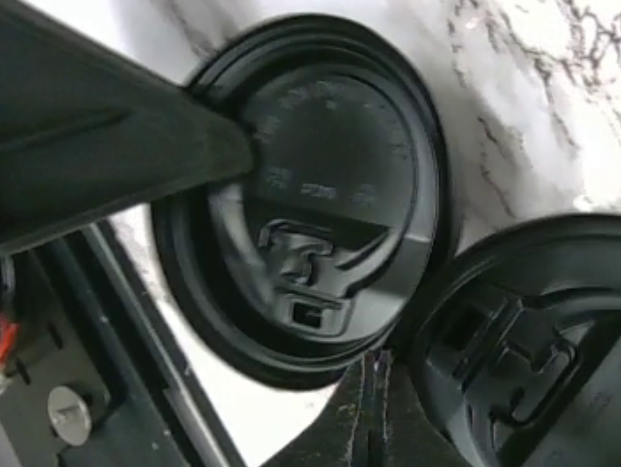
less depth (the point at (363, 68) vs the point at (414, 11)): The point at (363, 68)
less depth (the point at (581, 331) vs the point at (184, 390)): The point at (581, 331)
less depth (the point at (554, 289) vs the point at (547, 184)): The point at (554, 289)
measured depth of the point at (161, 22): 0.275 m
